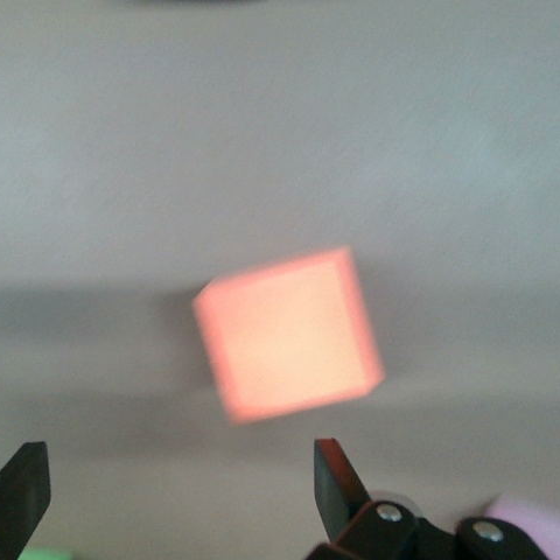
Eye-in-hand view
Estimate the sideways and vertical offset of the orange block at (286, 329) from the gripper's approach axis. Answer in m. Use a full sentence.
Aligning the claw with the orange block at (286, 329) in the gripper frame takes 0.04 m right and 0.04 m up.

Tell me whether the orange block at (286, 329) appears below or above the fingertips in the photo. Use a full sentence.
The orange block at (286, 329) appears above the fingertips in the photo.

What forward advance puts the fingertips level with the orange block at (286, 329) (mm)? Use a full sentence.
Along the tool axis, the orange block at (286, 329) sits beyond the tool tip by 24 mm.

